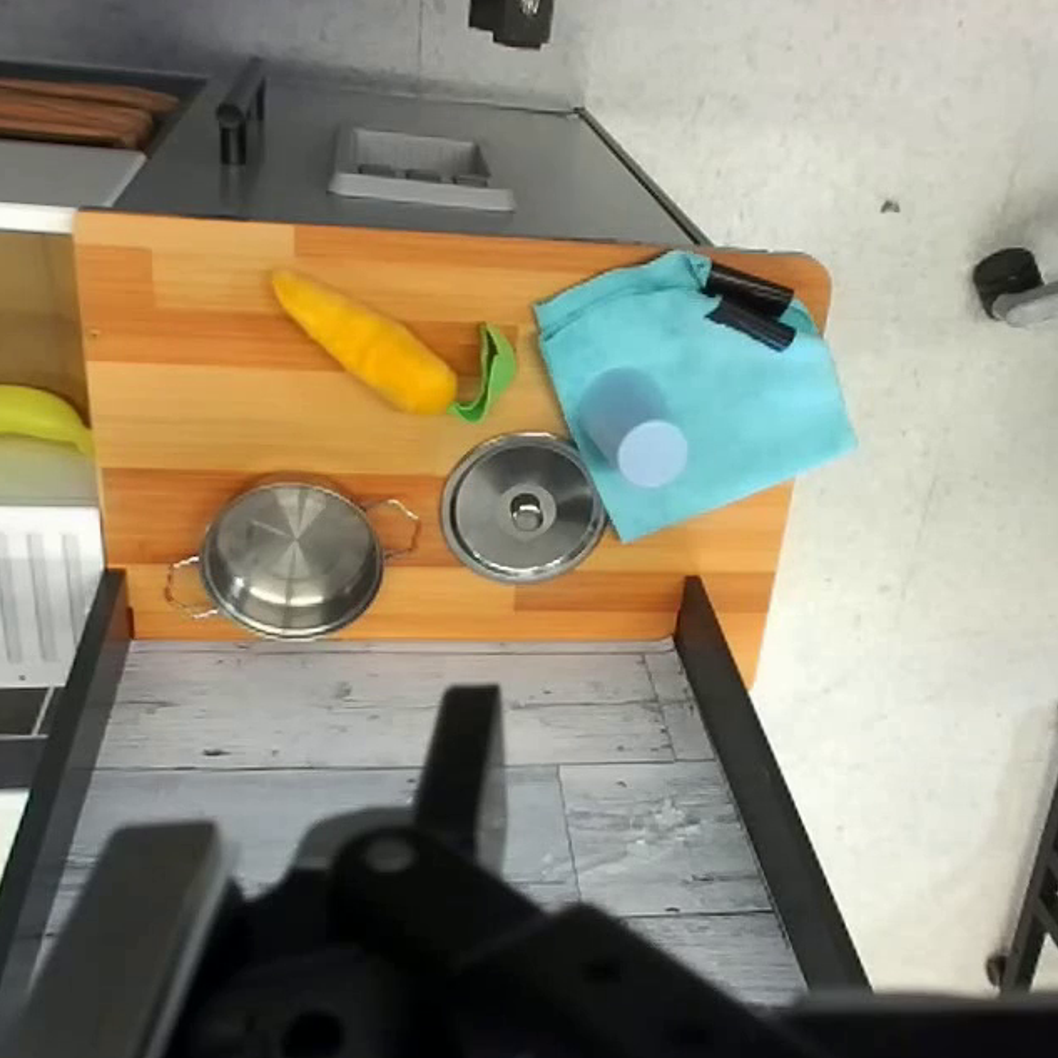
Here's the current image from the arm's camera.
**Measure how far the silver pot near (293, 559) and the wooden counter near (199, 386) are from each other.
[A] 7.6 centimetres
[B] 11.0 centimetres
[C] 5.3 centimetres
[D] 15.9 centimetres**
[B]

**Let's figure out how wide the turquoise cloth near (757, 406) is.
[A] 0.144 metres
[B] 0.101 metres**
[A]

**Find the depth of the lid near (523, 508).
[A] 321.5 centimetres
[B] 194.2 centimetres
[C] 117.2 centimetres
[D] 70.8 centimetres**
[D]

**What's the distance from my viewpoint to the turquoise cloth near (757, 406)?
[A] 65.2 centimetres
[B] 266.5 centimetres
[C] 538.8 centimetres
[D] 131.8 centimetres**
[A]

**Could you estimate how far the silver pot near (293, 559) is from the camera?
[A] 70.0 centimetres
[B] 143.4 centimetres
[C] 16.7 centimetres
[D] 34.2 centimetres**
[A]

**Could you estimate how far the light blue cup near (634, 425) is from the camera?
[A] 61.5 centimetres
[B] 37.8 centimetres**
[A]

